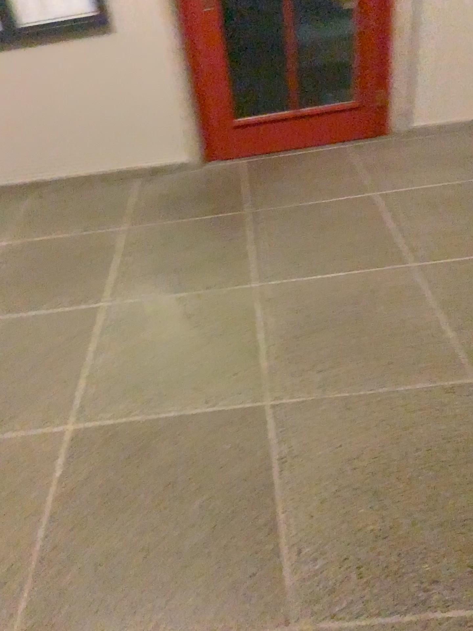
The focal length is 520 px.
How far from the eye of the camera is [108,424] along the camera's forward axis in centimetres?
177

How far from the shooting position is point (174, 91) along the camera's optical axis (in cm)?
313

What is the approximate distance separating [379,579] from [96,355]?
1291 mm

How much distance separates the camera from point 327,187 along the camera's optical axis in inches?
115

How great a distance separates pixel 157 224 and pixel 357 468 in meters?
1.81

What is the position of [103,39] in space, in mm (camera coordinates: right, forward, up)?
(-740, 2928, 1511)

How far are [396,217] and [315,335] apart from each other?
95cm

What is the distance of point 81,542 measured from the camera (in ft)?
4.75

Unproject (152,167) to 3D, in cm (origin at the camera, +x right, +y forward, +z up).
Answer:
(-54, 340, 92)

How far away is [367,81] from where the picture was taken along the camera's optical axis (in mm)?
3105

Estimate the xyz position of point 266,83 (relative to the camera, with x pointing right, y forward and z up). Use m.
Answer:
(0.19, 3.14, 1.35)

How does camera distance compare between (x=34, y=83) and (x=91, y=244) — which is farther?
(x=34, y=83)

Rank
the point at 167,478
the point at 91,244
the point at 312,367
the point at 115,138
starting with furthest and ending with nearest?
the point at 115,138, the point at 91,244, the point at 312,367, the point at 167,478

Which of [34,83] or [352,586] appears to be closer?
[352,586]

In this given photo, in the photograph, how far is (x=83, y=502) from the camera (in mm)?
1548

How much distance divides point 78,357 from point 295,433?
934 millimetres

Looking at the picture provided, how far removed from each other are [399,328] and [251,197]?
1.34 m

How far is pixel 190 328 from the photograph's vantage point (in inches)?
83.5

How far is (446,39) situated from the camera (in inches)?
116

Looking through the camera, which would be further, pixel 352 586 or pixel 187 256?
pixel 187 256

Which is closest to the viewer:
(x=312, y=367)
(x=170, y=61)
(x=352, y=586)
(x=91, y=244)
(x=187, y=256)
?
(x=352, y=586)

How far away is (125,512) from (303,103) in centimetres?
263

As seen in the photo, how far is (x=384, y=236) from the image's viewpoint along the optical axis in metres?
2.46
